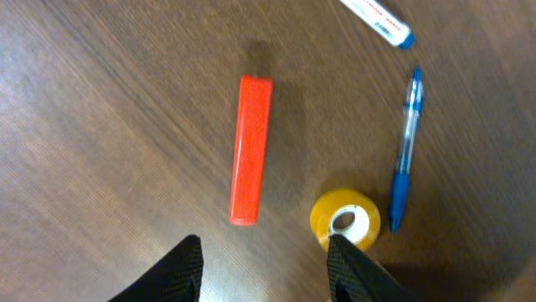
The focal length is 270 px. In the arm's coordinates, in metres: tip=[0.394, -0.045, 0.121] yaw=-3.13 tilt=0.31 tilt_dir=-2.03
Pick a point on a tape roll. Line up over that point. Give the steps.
Tape roll: at (345, 213)
Where the gripper would land: (246, 176)
Offset right in the picture ≈ 0.091 m
Offset up in the picture ≈ -0.047 m
Picture right, in the arm's axes = (cos(yaw), sin(yaw)) = (cos(-3.13), sin(-3.13)) = (-1.000, -0.012)
Picture up, in the arm's axes = (-sin(yaw), cos(yaw)) = (0.012, -1.000)
Move = offset right * picture right + offset up * picture up = 0.091 * (-1.000, -0.012) + (-0.047) * (0.012, -1.000) = (-0.092, 0.046) m
Goal = tip + move = (0.394, -0.045) + (-0.092, 0.046) = (0.302, 0.001) m
Length of the move = sqrt((-0.092)^2 + 0.046^2) = 0.103 m
Lined up before moving (within 0.02 m)? 0.103 >= 0.02, so no
